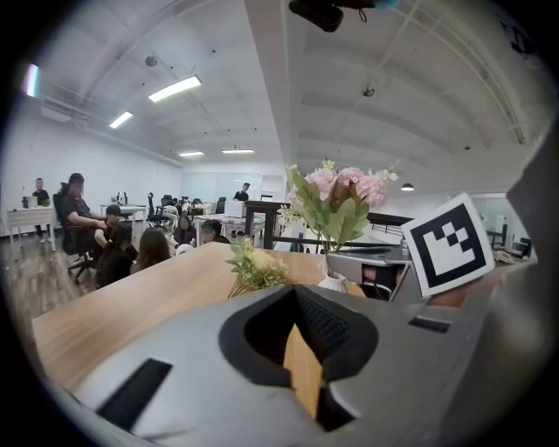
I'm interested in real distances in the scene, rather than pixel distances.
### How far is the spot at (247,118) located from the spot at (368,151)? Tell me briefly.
4.33 meters or so.

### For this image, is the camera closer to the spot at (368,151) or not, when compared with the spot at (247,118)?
nope

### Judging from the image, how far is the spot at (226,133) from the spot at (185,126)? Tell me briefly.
My estimate is 1.54 meters.

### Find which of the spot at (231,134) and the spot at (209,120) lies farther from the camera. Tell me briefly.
That's the spot at (231,134).

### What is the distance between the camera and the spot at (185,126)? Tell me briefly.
Somewhere near 3.39 meters.

